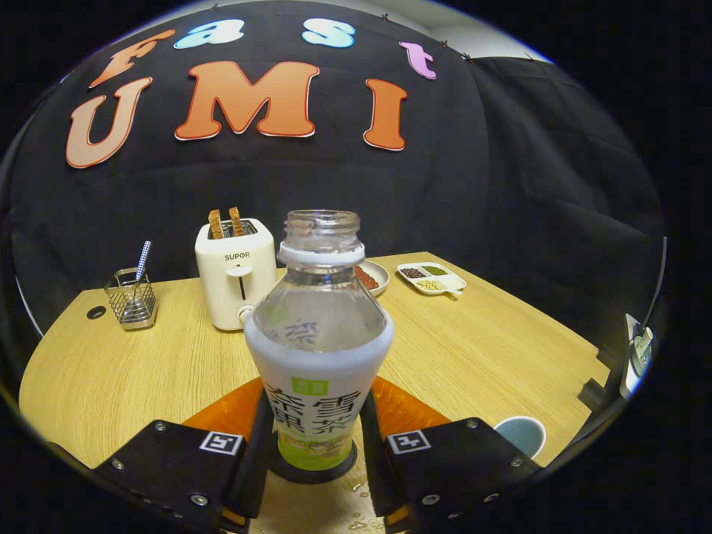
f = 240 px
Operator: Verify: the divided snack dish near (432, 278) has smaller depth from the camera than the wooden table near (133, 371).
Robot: no
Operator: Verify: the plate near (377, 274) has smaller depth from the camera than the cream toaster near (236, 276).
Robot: no
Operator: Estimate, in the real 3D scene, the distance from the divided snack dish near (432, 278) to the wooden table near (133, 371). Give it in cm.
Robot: 64.9 cm
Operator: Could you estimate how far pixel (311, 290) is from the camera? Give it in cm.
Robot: 8.1 cm
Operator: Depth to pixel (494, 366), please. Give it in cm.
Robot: 31.3 cm
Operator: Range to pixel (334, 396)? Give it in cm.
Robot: 8.0 cm
